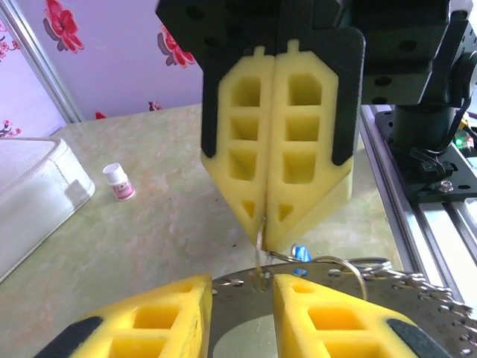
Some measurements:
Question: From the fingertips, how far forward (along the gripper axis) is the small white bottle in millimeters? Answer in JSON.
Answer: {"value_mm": 288}

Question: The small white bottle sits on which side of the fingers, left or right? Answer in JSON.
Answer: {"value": "left"}

